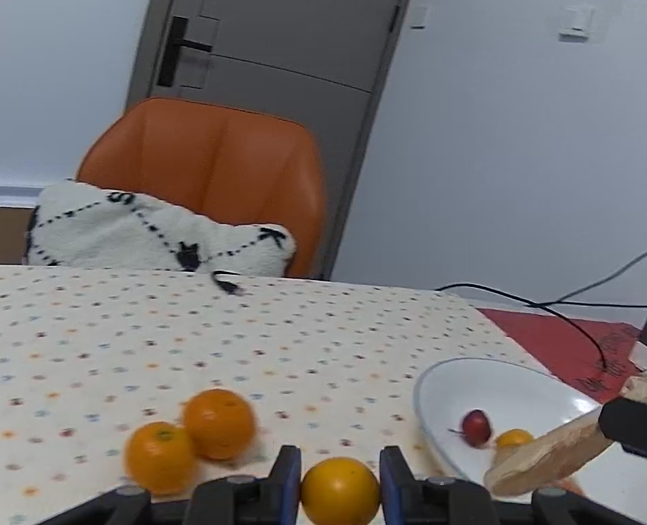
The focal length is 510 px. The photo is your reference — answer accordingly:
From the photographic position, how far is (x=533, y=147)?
3.903 ft

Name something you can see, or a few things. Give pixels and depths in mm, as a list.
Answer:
- orange (339,494): 124 mm
- white plate (512,384): 399 mm

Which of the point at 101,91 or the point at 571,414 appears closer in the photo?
the point at 571,414

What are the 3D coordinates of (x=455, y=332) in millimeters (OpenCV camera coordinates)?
(150, 77, 560)

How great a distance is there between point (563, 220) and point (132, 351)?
103.1 centimetres

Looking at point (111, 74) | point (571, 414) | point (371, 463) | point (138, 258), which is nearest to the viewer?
point (371, 463)

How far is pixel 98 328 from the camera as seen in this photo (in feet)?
1.255

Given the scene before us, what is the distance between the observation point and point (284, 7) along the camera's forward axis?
1.603m

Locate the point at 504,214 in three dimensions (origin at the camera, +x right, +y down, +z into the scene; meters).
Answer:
(0.470, -0.135, 1.267)

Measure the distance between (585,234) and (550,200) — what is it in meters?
0.137

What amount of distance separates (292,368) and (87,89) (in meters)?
1.458

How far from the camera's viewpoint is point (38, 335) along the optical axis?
34.7cm

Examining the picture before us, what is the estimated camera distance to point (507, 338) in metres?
0.571

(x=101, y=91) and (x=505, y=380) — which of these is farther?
(x=101, y=91)

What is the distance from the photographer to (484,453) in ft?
1.094

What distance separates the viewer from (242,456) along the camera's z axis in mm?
285

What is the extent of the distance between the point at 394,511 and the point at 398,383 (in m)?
0.321

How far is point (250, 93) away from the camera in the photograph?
5.526ft
